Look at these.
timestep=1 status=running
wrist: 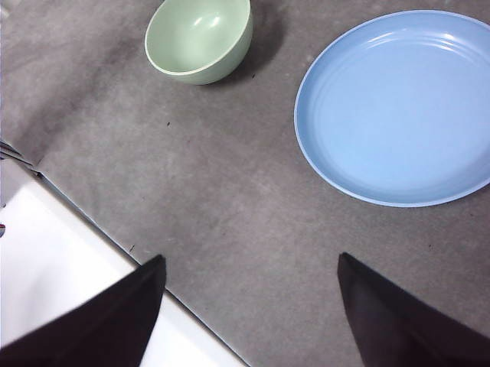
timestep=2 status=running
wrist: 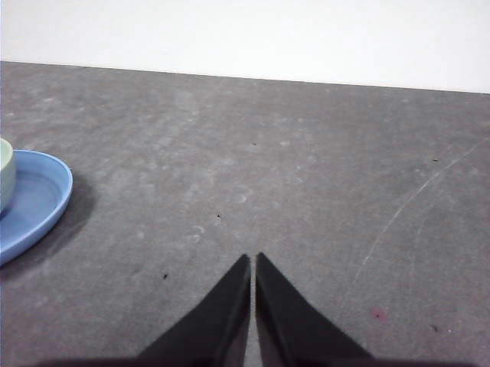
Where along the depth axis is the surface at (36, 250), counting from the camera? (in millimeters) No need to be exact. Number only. 291
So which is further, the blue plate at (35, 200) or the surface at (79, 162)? surface at (79, 162)
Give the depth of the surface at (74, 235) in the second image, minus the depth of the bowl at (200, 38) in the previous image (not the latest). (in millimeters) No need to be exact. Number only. -157
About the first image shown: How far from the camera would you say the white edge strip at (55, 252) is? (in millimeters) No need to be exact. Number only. 431
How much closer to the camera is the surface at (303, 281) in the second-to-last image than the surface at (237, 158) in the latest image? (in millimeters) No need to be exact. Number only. 114
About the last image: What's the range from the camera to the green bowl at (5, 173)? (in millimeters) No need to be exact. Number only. 287
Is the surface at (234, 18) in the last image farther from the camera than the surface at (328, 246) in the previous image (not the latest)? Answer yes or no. Yes
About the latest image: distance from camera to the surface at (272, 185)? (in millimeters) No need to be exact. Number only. 380
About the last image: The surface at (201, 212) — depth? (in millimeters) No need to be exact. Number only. 338
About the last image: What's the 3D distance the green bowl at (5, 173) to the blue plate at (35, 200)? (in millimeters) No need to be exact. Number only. 63
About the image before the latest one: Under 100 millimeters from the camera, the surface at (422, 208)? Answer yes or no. No
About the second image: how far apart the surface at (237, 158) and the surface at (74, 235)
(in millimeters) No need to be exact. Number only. 203
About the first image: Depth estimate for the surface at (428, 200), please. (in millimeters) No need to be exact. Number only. 295
